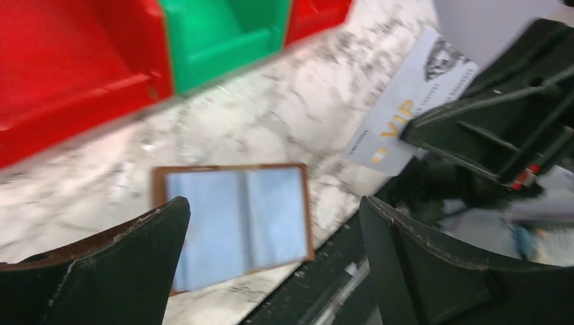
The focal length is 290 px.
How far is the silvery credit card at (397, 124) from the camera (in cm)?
16.9
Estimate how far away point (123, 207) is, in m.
0.220
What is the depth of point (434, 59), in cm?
16.7
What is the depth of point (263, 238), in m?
0.282
